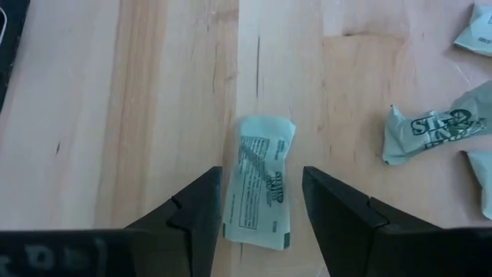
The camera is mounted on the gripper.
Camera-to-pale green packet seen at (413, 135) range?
0.108 m
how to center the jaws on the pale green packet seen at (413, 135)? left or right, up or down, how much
0.063 m right, 0.019 m up
